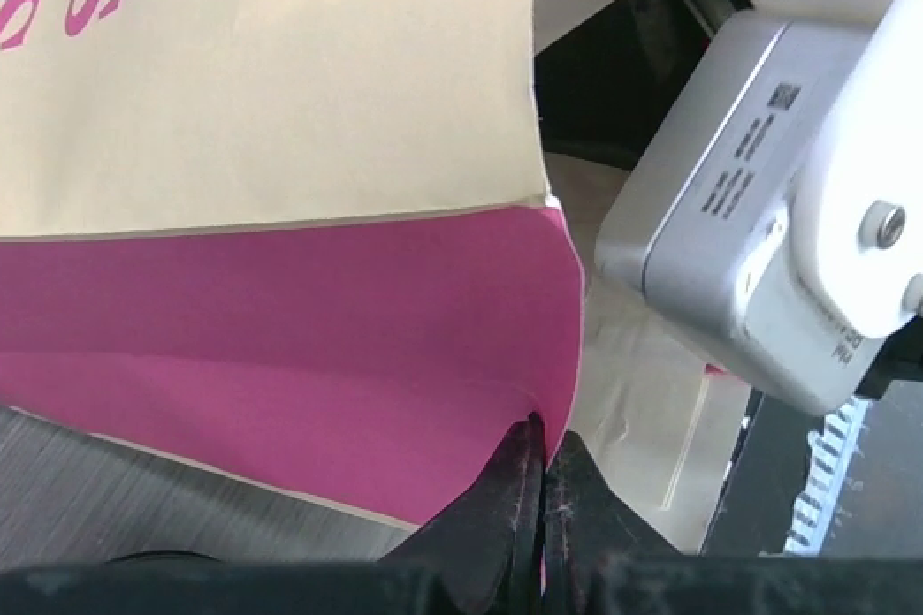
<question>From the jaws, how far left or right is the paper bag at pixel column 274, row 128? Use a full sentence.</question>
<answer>In the left-right direction, the paper bag at pixel column 274, row 128 is displaced from the claw by 0.038 m to the left.</answer>
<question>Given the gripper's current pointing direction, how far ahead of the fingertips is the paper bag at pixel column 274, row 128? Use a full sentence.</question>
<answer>Ignoring sideways offset, the paper bag at pixel column 274, row 128 is ahead of the fingertips along the approach axis by 0.013 m.</answer>
